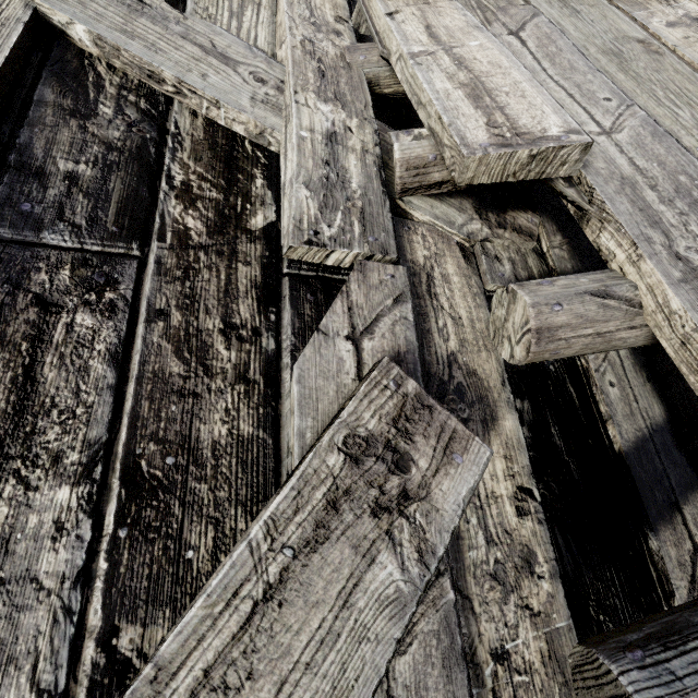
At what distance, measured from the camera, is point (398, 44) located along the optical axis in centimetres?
211

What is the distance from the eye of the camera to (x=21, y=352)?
4.07ft

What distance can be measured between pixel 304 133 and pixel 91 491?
6.21 ft

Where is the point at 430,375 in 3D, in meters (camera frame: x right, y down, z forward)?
(0.39, 0.13, 1.69)

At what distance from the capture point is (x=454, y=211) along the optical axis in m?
2.18

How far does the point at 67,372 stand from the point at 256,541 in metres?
0.92

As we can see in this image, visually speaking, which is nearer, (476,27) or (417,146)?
(417,146)

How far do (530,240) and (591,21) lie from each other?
5.46ft

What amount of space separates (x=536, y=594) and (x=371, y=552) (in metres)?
0.88

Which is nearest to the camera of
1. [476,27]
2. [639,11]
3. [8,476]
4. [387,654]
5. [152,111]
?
[387,654]

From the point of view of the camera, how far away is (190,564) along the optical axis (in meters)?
1.16

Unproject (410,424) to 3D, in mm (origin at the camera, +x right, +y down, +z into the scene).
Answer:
(227, 279, 1286)

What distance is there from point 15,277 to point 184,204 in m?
0.73

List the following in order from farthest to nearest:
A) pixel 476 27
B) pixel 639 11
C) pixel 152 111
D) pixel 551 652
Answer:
pixel 639 11
pixel 476 27
pixel 152 111
pixel 551 652

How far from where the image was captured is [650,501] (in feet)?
5.98

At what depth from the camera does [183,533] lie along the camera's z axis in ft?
3.88

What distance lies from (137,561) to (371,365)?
1042 millimetres

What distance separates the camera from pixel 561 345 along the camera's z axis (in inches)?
55.4

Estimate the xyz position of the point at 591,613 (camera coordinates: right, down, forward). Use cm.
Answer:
(106, 116, 153)

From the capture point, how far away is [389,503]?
1.17m

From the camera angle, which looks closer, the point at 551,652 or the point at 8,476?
the point at 8,476

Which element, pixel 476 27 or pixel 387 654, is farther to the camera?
pixel 476 27

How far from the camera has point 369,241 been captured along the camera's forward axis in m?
1.74
